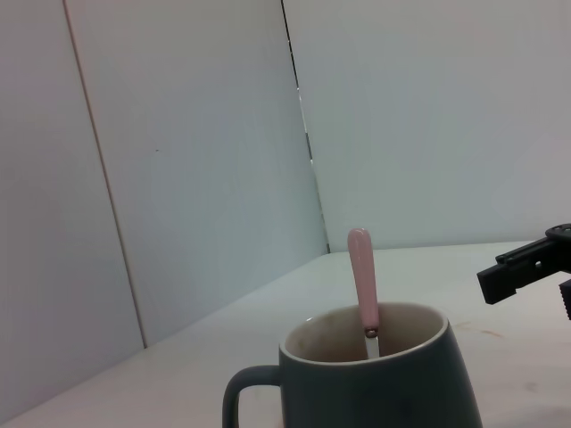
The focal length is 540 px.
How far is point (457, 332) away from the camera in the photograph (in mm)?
462

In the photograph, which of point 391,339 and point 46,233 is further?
point 46,233

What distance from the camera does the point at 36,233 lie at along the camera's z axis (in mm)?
509

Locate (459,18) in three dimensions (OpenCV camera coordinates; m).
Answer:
(0.231, -0.256, 0.708)

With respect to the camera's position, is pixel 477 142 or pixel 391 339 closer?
pixel 391 339

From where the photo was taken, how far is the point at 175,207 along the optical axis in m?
0.65

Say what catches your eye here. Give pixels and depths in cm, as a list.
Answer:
- cup (379, 379): 20.6 cm

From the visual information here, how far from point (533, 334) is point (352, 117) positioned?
0.48m

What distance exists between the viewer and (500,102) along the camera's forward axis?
70.2cm

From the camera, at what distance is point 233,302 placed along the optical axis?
72.2 cm

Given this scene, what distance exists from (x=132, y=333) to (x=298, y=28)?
532mm

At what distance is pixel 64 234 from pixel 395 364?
413 mm

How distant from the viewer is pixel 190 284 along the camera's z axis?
0.66m

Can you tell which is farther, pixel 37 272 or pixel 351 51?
pixel 351 51

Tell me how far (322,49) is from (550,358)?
592mm

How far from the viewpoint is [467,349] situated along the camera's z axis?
1.388 feet

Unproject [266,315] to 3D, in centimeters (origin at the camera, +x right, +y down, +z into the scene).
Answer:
(-1.5, 11.6, 63.4)

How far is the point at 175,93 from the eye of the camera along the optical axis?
0.66 m
